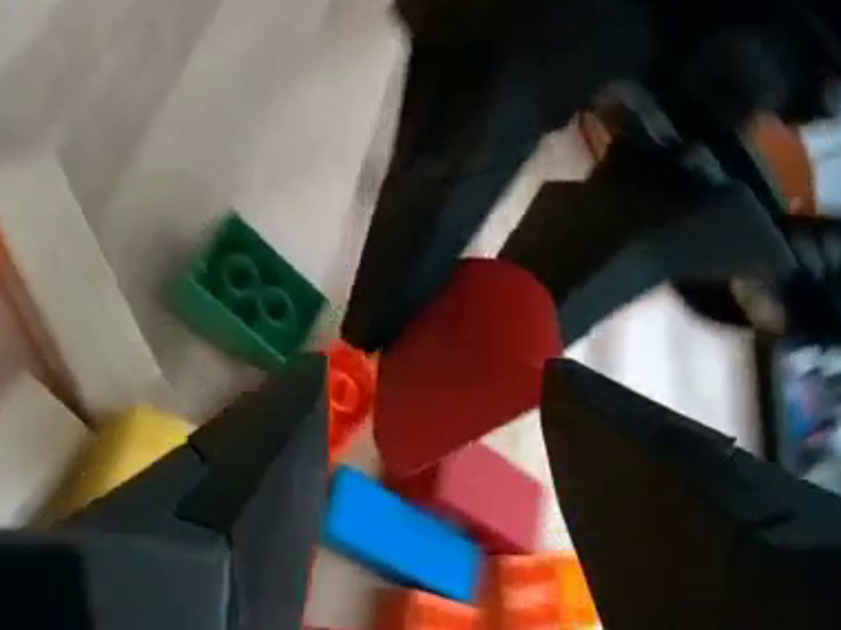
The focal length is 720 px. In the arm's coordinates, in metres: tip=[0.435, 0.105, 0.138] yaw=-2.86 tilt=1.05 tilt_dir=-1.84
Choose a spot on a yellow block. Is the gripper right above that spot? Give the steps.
Yellow block: pixel (140, 434)
Where the gripper would land: (82, 494)
Error right in the image ≈ 0.001 m
Error up in the image ≈ 0.012 m
Image right, in the arm's axes = (cos(yaw), sin(yaw)) = (cos(-2.86), sin(-2.86)) = (-0.961, -0.278)
Image up, in the arm's axes = (-sin(yaw), cos(yaw)) = (0.278, -0.961)
Move = error right × image right + error up × image up = 0.001 × (-0.961, -0.278) + 0.012 × (0.278, -0.961) = (0.002, -0.012) m
New position = tip + move = (0.435, 0.105) + (0.002, -0.012) = (0.437, 0.093) m
Distance to move = √(0.002² + (-0.012)²) = 0.012 m
Lined up (within 0.02 m)? 0.012 < 0.02, so yes
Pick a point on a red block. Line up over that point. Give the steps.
Red block: pixel (470, 489)
Where the gripper would land: (82, 494)
Error right in the image ≈ 0.133 m
Error up in the image ≈ 0.015 m
Image right, in the arm's axes = (cos(yaw), sin(yaw)) = (cos(-2.86), sin(-2.86)) = (-0.961, -0.278)
Image up, in the arm's axes = (-sin(yaw), cos(yaw)) = (0.278, -0.961)
Move = error right × image right + error up × image up = 0.133 × (-0.961, -0.278) + 0.015 × (0.278, -0.961) = (-0.124, -0.051) m
New position = tip + move = (0.435, 0.105) + (-0.124, -0.051) = (0.311, 0.054) m
Distance to move = √((-0.124)² + (-0.051)²) = 0.134 m
Lined up before the move (within 0.02 m)? 0.134 ≥ 0.02, so no
